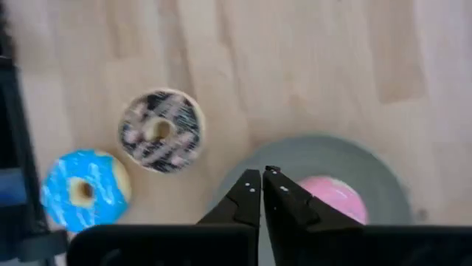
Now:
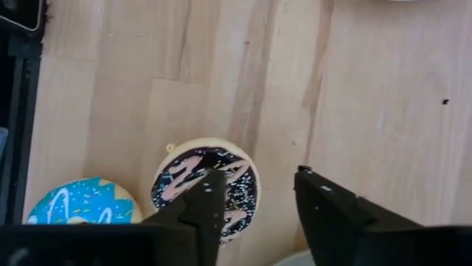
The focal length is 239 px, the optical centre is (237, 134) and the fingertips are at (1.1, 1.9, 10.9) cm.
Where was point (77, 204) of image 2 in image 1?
[71, 166]
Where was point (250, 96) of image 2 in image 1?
[177, 50]
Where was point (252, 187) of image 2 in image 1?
[192, 113]
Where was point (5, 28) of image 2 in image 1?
out of view
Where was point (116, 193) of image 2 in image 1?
[97, 153]
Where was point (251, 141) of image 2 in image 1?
[188, 84]
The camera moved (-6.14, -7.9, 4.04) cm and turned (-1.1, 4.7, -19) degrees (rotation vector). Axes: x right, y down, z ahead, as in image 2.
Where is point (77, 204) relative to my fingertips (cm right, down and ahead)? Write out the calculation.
In image 1: (71, 166)
Lens distortion: small
With the camera's turn undone = (71, 166) rotated by (1.1, -4.7, 19) degrees = (40, 101)
Parallax in y = 101 − 204 = -103 px
Pixels from centre = 101 − 134 = -33 px
Depth = (focal length × move down − pixels from centre × move ahead) ÷ parallax = (239 × (-7.9) − (-33) × 4.04) ÷ (-103) = (-1888.1 − (-133.32)) ÷ (-103) = -1754.78 ÷ (-103) = 17.0 cm
Right of the camera ≈ -11.5 cm
Down from the camera ≈ 5.1 cm
From the fingertips = (right, down, depth) − fingertips = (-11.5, 5.1, 17.0) − (1.1, 1.9, 10.9) = (-12.6, 3.2, 6.1) cm
Would the fingertips close on that exact spot? no
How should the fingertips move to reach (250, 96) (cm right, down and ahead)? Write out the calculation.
In image 1: (177, 50)
Lens distortion: small
With the camera's turn undone = (177, 50) rotated by (1.1, -4.7, 19) degrees = (188, 25)
Parallax in y = 25 − 96 = -71 px
Pixels from centre = 25 − 134 = -109 px
Depth = (focal length × move down − pixels from centre × move ahead) ÷ parallax = (239 × (-7.9) − (-109) × 4.04) ÷ (-71) = (-1888.1 − (-440.36)) ÷ (-71) = -1447.74 ÷ (-71) = 20.4 cm
Right of the camera = (x − centre x) × depth ÷ focal length = (250 − 237) × 20.4 ÷ 239 = 1.1 cm
Down from the camera = (y − centre y) × depth ÷ focal length = (96 − 134) × 20.4 ÷ 239 = -3.2 cm
From the fingertips = (right, down, depth) − fingertips = (1.1, -3.2, 20.4) − (1.1, 1.9, 10.9) = (0.0, -5.1, 9.5) cm
Would the fingertips close on that exact spot? no
